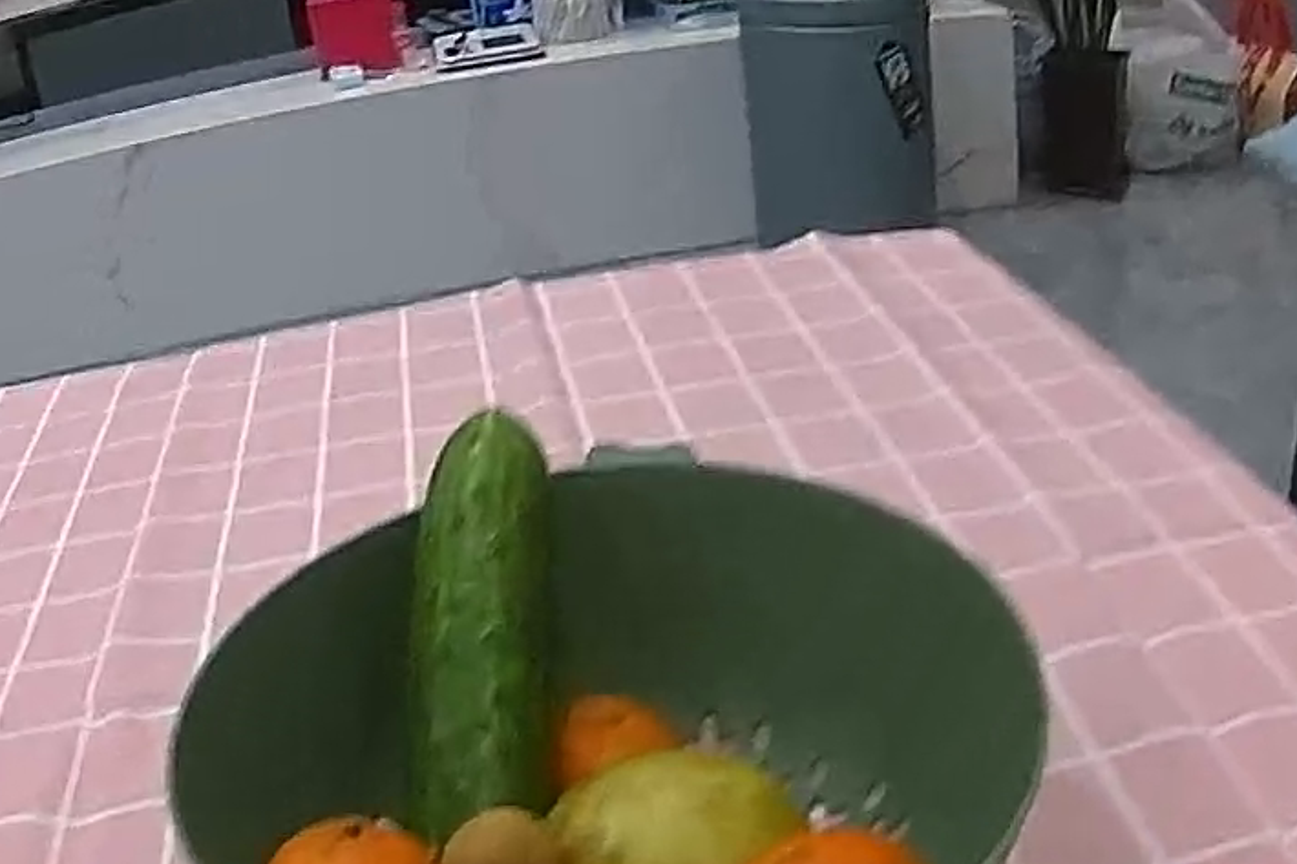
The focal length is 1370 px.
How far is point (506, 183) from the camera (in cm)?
179.7
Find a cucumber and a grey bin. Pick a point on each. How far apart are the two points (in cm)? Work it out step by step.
Cucumber: at (477, 554), depth ≈ 33.8 cm
Grey bin: at (833, 42), depth ≈ 150.7 cm
Gap across the image ≈ 80.7 cm
Depth gap = 150.7 - 33.8 = 116.9 cm
Total distance = sqrt(gap across the image^2 + depth gap^2) = sqrt(80.7^2 + 116.9^2) = 142.0 cm
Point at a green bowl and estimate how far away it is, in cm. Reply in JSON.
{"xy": [793, 620], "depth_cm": 36.4}
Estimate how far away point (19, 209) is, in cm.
175.2
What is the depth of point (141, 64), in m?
1.933
